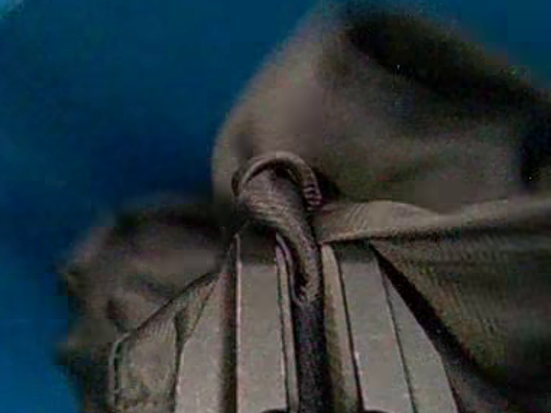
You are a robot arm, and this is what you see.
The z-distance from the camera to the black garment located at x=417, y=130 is 11.3 cm.
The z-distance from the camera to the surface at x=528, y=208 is 10.3 cm.
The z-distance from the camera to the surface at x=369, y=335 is 8.0 cm.
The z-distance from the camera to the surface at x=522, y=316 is 10.1 cm.
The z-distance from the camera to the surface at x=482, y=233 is 10.0 cm.
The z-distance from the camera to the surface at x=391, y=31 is 11.3 cm.
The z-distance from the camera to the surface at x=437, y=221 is 9.9 cm.
